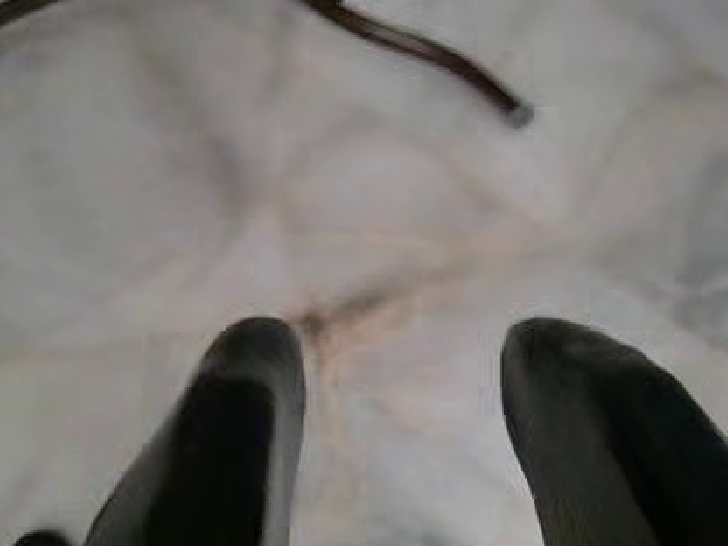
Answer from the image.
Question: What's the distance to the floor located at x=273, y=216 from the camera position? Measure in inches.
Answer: 29.6

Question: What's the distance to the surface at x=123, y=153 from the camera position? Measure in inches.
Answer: 31.4

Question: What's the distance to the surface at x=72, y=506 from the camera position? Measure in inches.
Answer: 25.3

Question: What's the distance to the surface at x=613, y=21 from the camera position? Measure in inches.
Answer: 33.2

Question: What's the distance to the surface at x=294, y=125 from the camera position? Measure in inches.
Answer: 31.3

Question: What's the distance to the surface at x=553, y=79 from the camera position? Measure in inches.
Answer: 32.3

